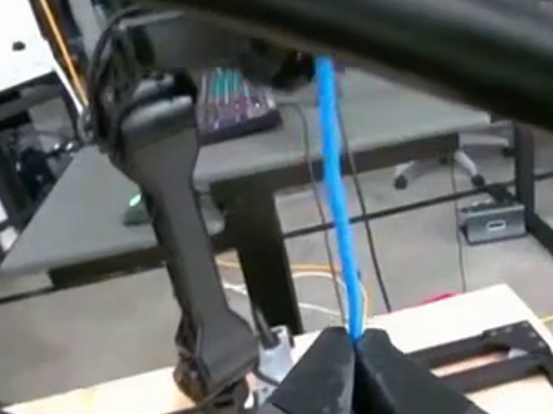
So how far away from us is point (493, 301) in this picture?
2.6 feet.
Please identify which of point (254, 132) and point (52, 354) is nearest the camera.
Point (254, 132).
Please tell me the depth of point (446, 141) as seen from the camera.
2.9 feet.
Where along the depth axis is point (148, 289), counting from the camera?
8.6 feet.
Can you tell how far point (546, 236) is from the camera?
7.6 feet.
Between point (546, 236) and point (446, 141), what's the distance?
5.5 feet.
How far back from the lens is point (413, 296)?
7.2 feet.
